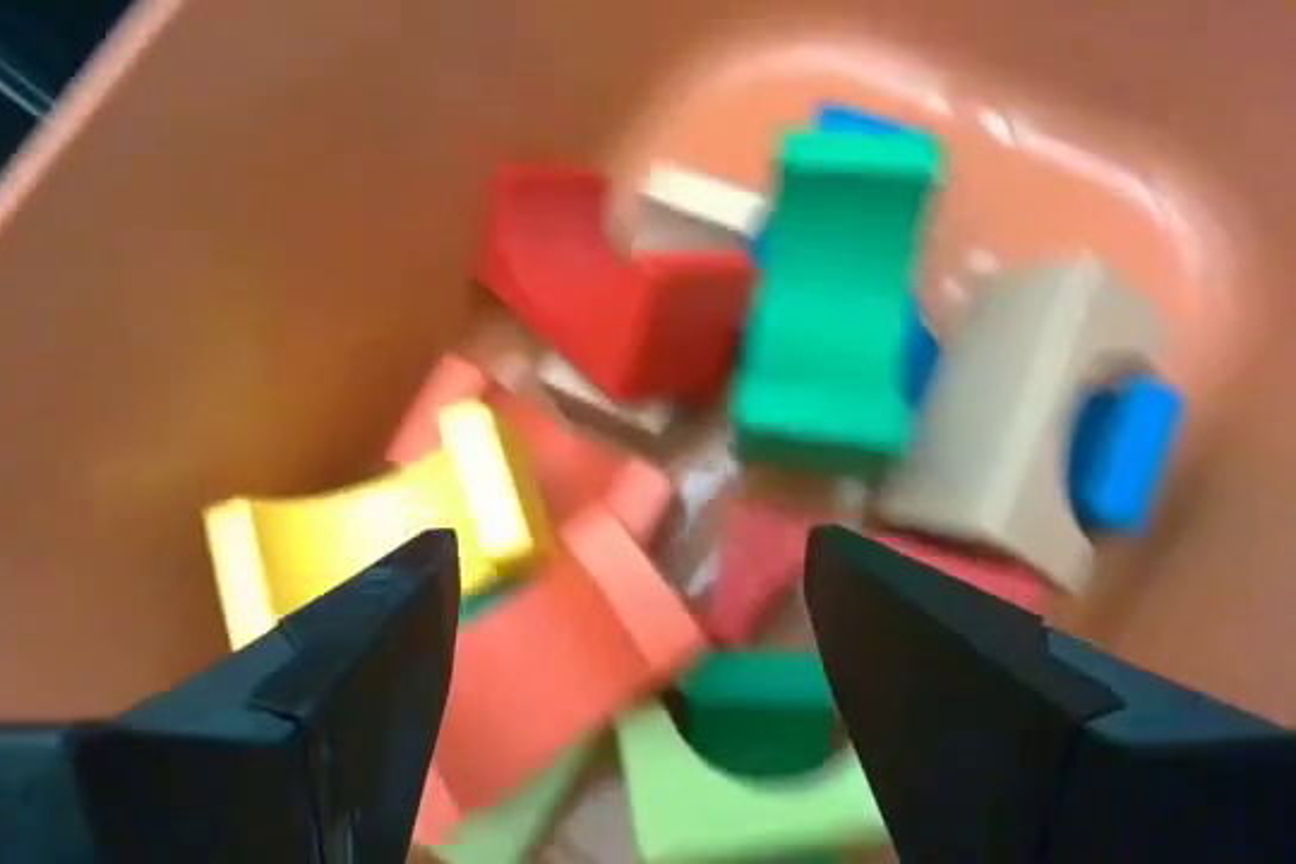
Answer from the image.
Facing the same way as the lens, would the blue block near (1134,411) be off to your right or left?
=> right
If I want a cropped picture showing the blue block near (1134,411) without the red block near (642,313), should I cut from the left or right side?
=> left
